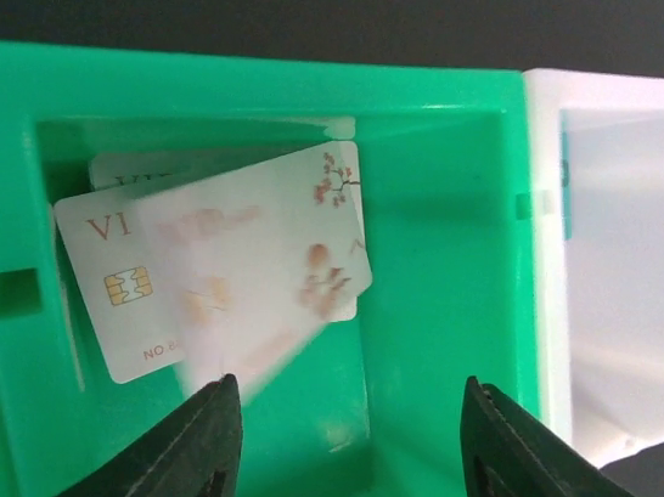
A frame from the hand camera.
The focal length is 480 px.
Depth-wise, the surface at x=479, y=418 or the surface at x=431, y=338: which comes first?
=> surface at x=479, y=418
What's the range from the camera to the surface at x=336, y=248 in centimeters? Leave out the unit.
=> 17.3
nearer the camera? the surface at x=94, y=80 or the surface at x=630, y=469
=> surface at x=94, y=80
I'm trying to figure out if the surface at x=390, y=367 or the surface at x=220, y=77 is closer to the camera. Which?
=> surface at x=220, y=77
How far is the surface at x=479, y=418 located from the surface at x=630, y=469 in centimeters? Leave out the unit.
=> 31.5
